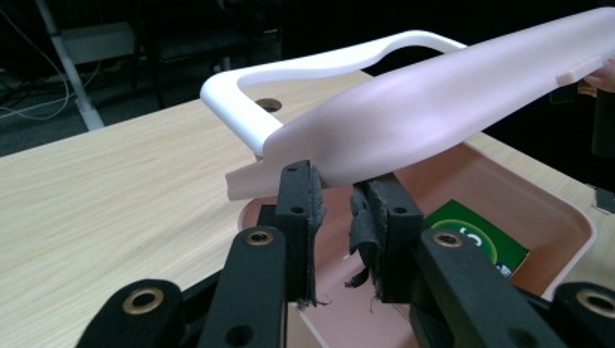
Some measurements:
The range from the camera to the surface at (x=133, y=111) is 158.3 centimetres.
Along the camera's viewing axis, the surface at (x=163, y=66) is 120.1 centimetres out.
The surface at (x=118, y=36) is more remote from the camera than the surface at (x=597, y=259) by 104.5 centimetres.
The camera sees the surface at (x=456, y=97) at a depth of 9.7 centimetres.
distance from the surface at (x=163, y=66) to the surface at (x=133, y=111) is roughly 50.4 centimetres
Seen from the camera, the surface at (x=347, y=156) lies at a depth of 9.4 centimetres.
